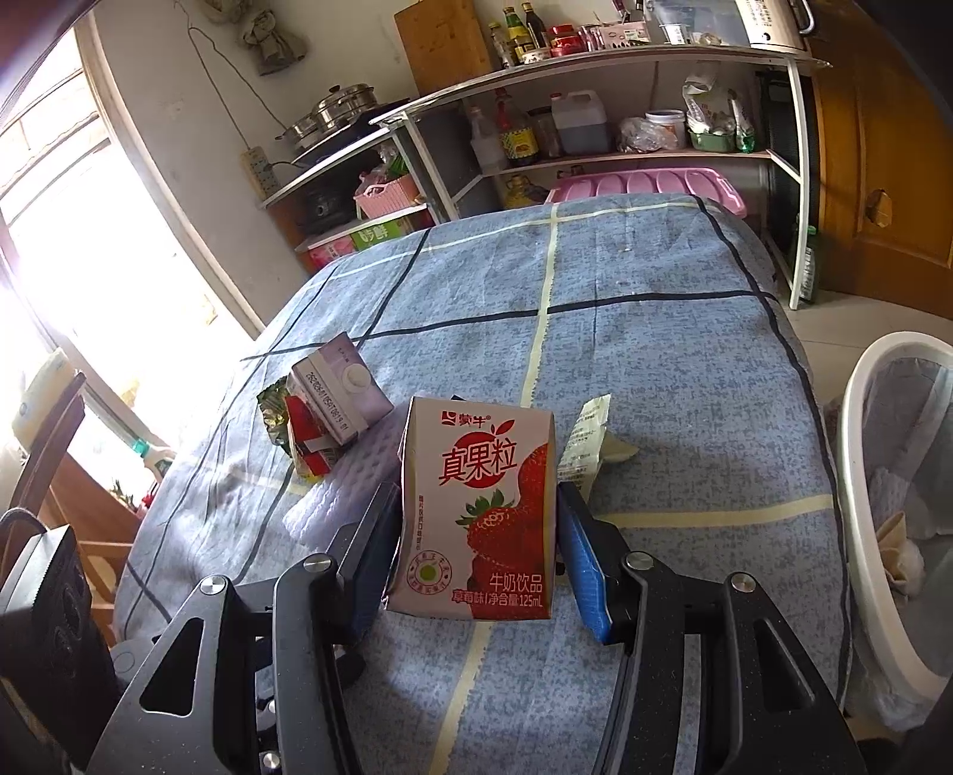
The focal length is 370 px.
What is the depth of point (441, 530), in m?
0.10
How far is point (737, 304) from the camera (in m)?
0.19
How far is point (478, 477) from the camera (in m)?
0.11
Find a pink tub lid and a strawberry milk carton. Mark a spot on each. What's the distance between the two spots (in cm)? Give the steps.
Pink tub lid: pixel (700, 181), depth ≈ 74.2 cm
Strawberry milk carton: pixel (477, 542), depth ≈ 10.3 cm
Offset in the image plane ≈ 90.8 cm
Depth offset = 74.2 - 10.3 = 63.9 cm
Straight-line distance = sqrt(offset in the image plane^2 + depth offset^2) = sqrt(90.8^2 + 63.9^2) = 111.0 cm
